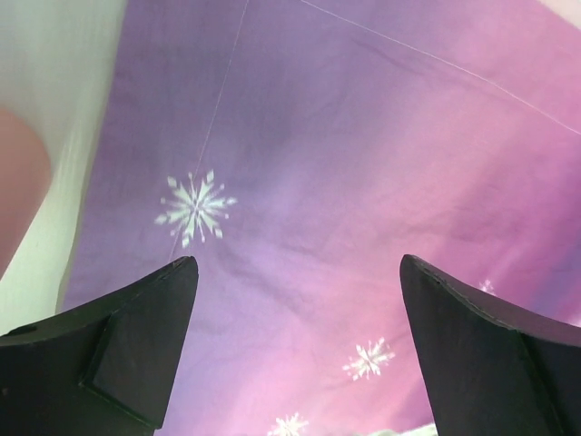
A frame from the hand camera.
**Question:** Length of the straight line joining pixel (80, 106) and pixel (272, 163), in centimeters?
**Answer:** 9.8 centimeters

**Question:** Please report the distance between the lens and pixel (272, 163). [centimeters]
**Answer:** 19.9 centimeters

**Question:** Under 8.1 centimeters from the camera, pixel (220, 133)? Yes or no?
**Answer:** no

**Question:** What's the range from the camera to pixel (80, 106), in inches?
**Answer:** 6.5 inches

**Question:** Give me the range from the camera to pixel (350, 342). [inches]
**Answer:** 10.8 inches

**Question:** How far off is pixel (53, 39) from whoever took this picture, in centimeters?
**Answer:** 15.3 centimeters

